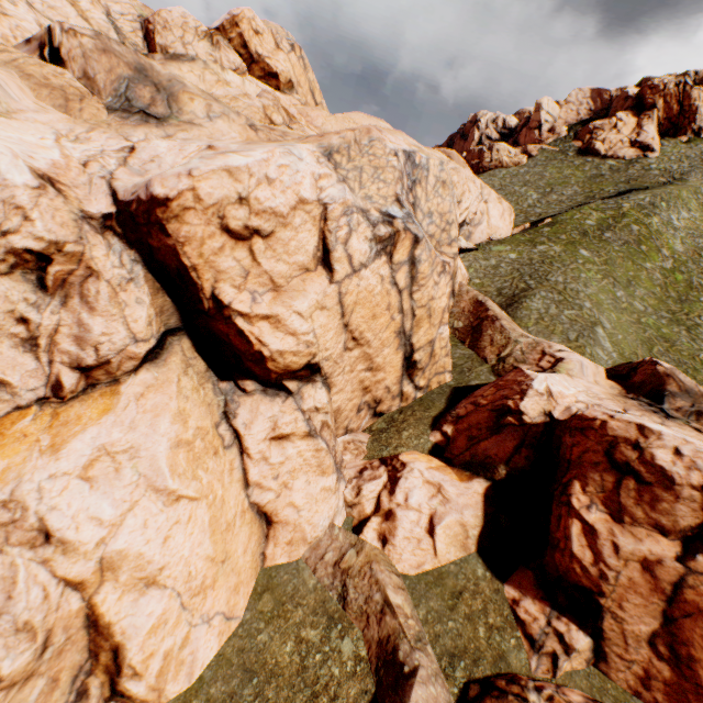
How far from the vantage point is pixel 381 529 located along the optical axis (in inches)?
616

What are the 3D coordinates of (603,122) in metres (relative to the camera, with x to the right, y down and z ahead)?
(48.14, -43.74, 67.12)

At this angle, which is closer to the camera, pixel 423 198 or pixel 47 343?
pixel 47 343

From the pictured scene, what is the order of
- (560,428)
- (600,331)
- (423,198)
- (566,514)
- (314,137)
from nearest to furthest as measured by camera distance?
(566,514)
(560,428)
(314,137)
(423,198)
(600,331)

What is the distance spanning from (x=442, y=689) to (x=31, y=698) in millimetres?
11716

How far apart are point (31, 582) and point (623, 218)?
55.5 meters

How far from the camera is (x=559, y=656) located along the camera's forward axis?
11906 millimetres

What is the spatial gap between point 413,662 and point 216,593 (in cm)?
709

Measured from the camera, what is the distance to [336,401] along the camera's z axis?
1809cm

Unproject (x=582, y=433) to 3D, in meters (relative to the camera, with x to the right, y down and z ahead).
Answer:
(9.91, 3.51, 15.07)

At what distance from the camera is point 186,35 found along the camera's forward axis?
28172 millimetres

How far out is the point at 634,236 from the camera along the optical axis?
127 feet

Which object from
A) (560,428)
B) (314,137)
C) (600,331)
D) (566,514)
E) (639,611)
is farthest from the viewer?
(600,331)

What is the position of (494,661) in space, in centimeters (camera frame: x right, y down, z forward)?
(491, 1064, 1205)

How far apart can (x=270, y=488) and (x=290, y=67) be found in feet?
127

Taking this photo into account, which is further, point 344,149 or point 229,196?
point 344,149

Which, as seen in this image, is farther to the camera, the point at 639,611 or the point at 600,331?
the point at 600,331

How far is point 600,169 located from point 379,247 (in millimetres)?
68533

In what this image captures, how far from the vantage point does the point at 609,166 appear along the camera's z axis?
62.7 m

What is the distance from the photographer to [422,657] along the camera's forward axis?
11.5 m

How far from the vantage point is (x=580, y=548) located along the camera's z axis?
12.9 meters

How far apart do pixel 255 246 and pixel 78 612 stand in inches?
516

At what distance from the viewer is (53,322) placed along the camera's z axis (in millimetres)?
12320
